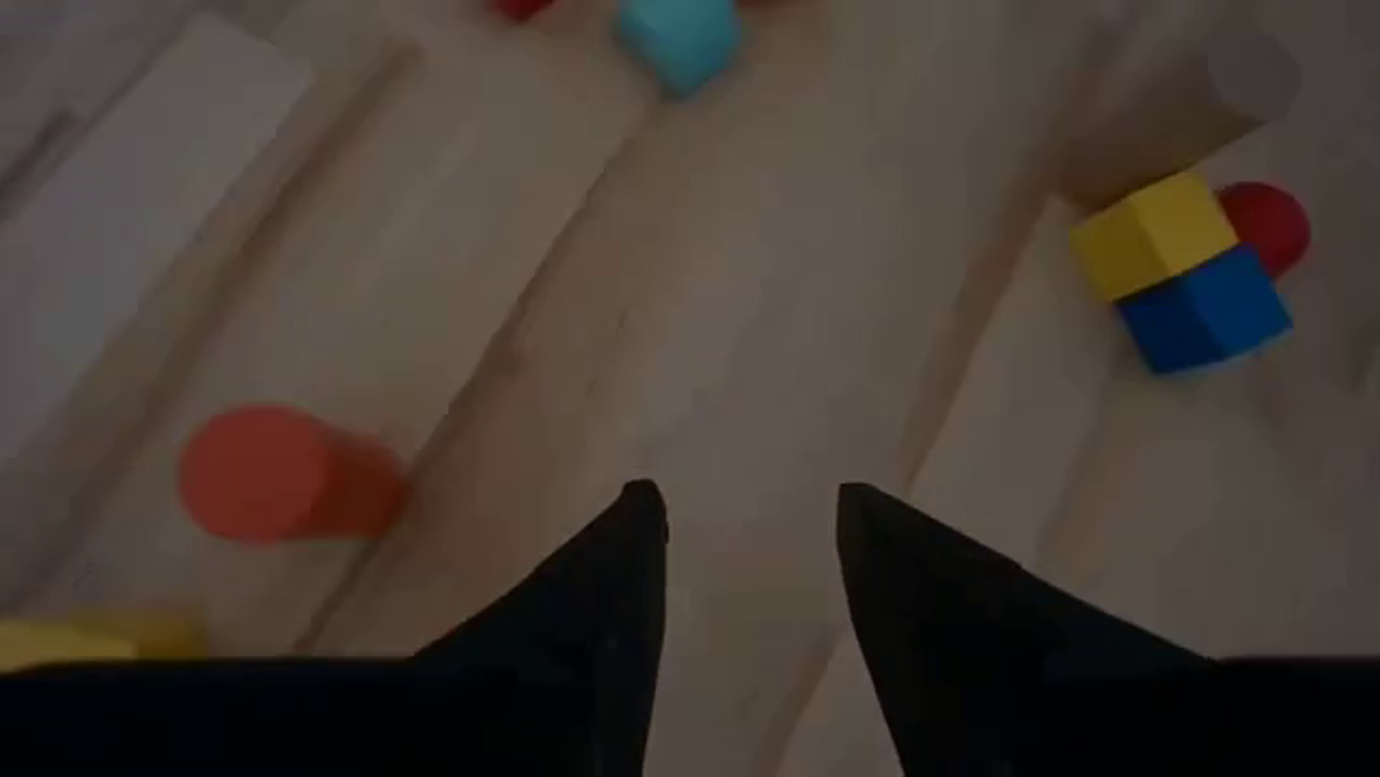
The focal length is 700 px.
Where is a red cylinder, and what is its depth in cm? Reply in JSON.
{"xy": [272, 475], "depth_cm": 14.3}
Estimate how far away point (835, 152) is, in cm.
24.4
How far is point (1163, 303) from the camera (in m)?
0.23
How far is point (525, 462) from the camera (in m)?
0.21
